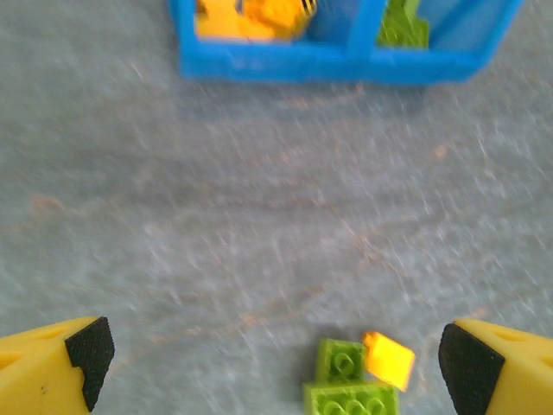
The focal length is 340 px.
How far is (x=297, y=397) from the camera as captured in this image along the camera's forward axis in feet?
0.872

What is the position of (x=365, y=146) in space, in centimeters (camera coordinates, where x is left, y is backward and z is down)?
(-9.5, -34.6, -6.3)

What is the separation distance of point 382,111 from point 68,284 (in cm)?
33.2

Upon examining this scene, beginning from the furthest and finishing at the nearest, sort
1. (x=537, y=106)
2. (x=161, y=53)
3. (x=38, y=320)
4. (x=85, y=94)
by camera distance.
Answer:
1. (x=537, y=106)
2. (x=161, y=53)
3. (x=85, y=94)
4. (x=38, y=320)

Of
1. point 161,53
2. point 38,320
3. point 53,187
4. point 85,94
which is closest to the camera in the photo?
point 38,320

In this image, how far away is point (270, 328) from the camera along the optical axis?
10.80 inches

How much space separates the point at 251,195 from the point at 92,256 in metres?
0.134

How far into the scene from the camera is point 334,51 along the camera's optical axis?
295 millimetres

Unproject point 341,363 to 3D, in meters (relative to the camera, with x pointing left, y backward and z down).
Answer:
(-0.054, -0.264, 0.121)

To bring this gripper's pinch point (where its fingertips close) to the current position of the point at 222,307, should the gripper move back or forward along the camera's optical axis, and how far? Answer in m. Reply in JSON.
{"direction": "forward", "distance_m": 0.175}

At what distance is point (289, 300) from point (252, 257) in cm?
4.8

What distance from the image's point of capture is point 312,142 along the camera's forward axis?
330 mm

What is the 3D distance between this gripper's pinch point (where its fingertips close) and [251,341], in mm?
188

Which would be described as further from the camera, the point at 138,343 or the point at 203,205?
the point at 203,205

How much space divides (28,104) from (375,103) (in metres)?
0.322

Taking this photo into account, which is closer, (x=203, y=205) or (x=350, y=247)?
(x=203, y=205)

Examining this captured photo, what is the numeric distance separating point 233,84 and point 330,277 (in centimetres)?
20.1

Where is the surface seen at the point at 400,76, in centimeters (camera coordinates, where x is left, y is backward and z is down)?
(-12.8, -33.8, -13.2)

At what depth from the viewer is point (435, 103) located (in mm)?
387

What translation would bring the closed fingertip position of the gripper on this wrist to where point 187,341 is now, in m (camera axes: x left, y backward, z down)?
(0.066, -0.162, 0.066)

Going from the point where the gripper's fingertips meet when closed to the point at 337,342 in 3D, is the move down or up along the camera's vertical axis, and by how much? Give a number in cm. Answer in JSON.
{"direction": "down", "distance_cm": 6.9}

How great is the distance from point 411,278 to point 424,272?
0.054 feet

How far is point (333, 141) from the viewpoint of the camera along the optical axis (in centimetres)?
33.7

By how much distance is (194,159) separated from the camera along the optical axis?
0.967 feet

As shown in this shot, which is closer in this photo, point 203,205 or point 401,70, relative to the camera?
point 203,205

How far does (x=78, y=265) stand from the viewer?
250 millimetres

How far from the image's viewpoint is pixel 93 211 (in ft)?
0.861
